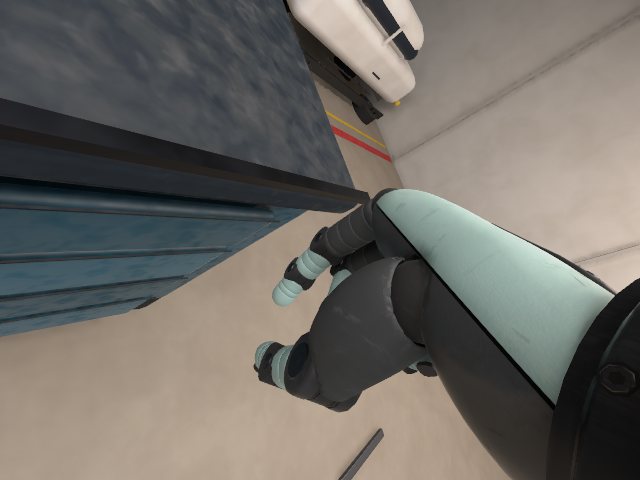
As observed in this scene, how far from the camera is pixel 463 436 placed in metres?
2.53

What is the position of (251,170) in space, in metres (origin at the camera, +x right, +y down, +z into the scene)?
(-0.079, -0.080, 0.349)

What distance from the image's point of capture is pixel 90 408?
0.83 meters

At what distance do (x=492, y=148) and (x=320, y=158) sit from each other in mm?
3706

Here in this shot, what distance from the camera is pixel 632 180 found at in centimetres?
285.0

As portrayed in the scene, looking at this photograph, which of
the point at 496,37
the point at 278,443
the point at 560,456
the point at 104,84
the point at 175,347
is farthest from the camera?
the point at 496,37

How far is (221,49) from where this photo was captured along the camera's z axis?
1.403ft

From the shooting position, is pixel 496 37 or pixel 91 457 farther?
pixel 496 37

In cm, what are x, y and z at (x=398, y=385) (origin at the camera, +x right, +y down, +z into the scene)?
(53.6, 99.4, 206.5)

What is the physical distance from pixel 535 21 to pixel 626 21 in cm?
76.2

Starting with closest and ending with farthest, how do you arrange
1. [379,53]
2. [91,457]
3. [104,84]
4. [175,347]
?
[104,84]
[91,457]
[175,347]
[379,53]

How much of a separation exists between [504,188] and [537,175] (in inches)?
12.79

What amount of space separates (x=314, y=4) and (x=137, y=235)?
8.621 feet

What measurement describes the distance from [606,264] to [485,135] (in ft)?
5.91

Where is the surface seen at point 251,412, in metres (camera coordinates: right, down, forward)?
(-0.267, 0.672, 1.177)

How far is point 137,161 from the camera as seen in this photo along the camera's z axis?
256 millimetres

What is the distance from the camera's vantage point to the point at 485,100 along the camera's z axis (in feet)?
11.64

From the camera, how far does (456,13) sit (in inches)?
146.39

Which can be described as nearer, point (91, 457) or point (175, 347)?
point (91, 457)

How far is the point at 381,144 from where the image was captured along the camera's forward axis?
409.3 cm

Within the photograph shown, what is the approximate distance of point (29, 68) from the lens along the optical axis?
0.22m

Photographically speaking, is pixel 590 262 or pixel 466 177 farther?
pixel 466 177

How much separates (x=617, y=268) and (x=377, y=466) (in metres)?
3.03
